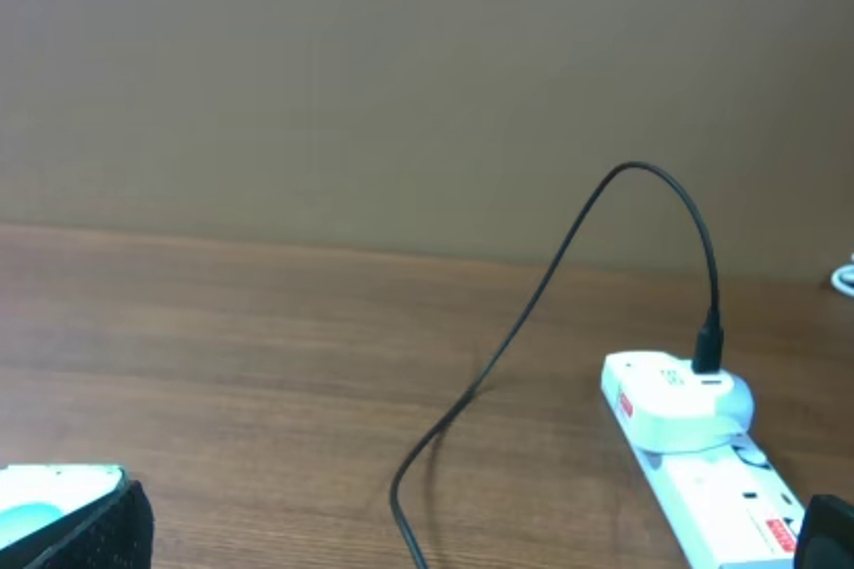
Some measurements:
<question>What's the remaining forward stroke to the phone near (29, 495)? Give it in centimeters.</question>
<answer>Approximately 18.0 centimeters</answer>
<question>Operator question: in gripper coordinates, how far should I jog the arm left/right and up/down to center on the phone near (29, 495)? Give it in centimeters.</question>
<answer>22.0 centimeters left; 16.1 centimeters down</answer>
